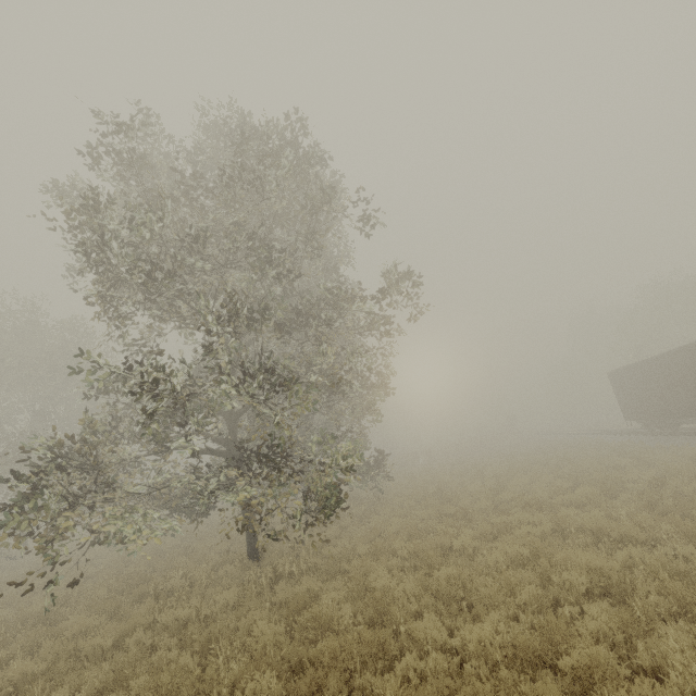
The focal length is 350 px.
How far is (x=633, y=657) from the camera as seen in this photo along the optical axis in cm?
454

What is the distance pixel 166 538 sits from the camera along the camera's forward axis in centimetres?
1725

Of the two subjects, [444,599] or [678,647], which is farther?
[444,599]

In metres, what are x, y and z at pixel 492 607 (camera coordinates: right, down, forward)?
(2.56, 4.60, 6.17)

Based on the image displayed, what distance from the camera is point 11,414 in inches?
934

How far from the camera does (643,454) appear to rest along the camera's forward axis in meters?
17.6

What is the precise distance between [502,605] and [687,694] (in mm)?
2637

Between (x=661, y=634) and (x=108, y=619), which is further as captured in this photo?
(x=108, y=619)

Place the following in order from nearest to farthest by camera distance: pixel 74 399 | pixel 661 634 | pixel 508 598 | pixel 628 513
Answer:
pixel 661 634, pixel 508 598, pixel 628 513, pixel 74 399

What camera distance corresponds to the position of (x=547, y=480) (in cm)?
1608

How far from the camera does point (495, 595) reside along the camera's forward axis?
6.24m

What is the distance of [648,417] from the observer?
22562 mm

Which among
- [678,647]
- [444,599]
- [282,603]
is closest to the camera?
[678,647]

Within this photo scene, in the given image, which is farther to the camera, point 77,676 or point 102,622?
point 102,622

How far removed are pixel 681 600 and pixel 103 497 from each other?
11672 millimetres

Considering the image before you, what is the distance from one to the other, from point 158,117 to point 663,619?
55.5 feet

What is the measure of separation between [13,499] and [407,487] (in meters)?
18.0

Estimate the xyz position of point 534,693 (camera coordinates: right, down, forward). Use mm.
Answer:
(2064, 3821, 3852)

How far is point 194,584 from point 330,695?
6.84 metres

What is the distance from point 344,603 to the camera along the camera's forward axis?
24.2 ft

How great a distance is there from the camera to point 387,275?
13453mm

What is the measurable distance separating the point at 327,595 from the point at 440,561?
267 cm

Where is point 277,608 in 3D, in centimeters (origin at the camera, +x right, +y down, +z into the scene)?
(-161, 598, 799)
